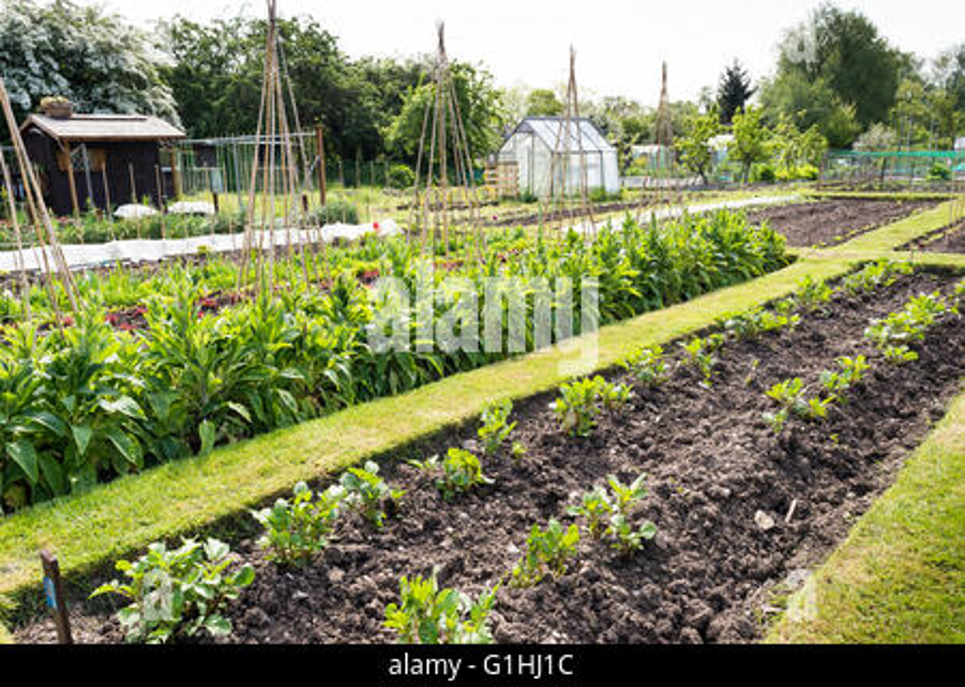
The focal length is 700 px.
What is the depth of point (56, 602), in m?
1.961
